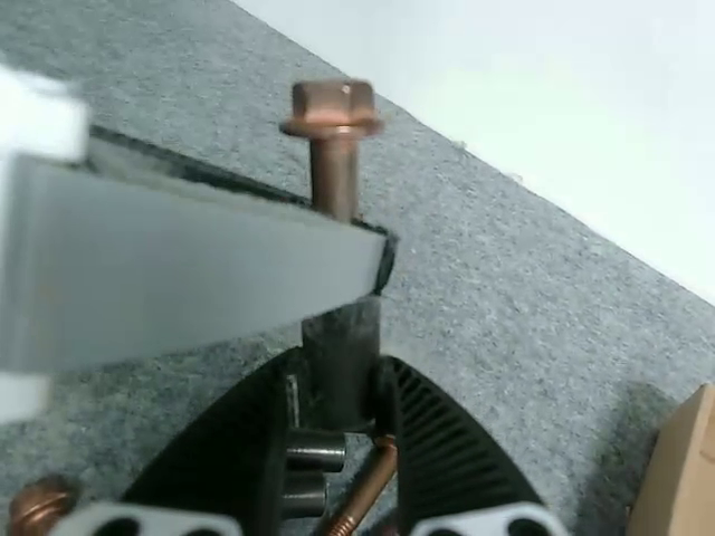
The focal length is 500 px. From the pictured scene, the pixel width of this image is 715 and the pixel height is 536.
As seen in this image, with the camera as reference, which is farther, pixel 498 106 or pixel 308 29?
pixel 308 29

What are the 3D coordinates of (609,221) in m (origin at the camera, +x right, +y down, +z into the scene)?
(0.209, -0.041, 0.443)

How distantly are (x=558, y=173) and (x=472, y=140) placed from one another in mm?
88

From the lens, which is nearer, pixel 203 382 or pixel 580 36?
pixel 203 382

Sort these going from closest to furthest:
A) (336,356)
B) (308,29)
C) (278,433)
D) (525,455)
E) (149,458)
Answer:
1. (278,433)
2. (336,356)
3. (149,458)
4. (525,455)
5. (308,29)

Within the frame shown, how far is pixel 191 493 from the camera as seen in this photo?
0.252 ft

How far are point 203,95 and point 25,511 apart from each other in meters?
0.35

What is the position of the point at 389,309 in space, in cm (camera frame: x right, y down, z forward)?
(1.1, 2.5, 29.8)

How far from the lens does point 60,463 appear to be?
187 millimetres

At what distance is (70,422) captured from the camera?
0.20m

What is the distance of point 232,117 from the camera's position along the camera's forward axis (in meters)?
0.41

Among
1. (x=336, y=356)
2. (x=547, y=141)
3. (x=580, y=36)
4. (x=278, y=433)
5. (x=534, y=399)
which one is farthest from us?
(x=547, y=141)

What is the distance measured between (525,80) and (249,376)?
0.41 m

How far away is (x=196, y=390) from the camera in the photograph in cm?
22.5

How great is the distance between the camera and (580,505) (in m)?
0.24

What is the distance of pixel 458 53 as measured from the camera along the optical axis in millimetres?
468

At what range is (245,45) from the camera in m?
0.53

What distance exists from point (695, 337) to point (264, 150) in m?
0.35

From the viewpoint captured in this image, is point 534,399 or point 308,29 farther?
point 308,29

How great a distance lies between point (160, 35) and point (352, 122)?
0.49 meters

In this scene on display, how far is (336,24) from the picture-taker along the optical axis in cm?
53.7

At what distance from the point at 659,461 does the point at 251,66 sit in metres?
0.46

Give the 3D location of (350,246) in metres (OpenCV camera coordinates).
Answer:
(-0.004, -0.004, 0.096)
